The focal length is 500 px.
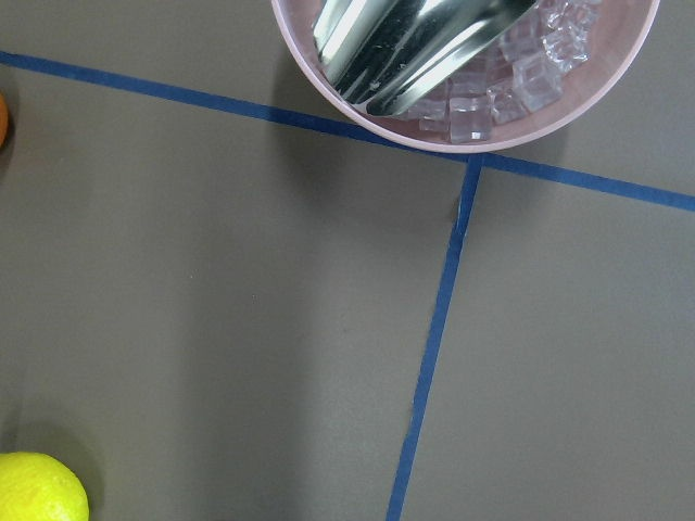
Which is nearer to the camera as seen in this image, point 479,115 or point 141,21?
point 479,115

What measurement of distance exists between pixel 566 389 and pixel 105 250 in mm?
342

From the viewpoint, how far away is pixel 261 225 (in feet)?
1.165

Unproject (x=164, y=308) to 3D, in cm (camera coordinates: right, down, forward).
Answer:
(-13.2, 3.6, 36.1)

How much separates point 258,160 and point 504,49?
6.84 inches

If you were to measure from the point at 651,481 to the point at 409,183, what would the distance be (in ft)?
0.898

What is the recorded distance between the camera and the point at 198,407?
0.364 meters

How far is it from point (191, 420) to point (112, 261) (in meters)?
0.129

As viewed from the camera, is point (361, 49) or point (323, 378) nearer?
point (361, 49)

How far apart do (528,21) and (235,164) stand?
0.682 feet

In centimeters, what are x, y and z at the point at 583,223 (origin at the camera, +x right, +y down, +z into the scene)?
(16.3, -2.5, 34.8)

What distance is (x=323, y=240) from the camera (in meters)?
0.354

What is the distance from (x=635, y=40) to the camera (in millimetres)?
250

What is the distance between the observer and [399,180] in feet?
1.150

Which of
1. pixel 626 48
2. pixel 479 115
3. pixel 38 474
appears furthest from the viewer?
pixel 38 474

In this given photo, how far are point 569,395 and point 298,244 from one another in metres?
0.220

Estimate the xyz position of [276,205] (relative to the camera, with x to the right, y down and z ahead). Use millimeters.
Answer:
(-51, -38, 354)

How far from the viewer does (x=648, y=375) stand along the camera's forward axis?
353 millimetres

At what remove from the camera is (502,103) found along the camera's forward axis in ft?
0.984

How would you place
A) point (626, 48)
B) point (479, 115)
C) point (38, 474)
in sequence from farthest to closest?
point (38, 474) > point (479, 115) > point (626, 48)

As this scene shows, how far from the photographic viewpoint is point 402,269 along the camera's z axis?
354 millimetres

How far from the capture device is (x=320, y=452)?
1.190 ft

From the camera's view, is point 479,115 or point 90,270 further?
point 90,270
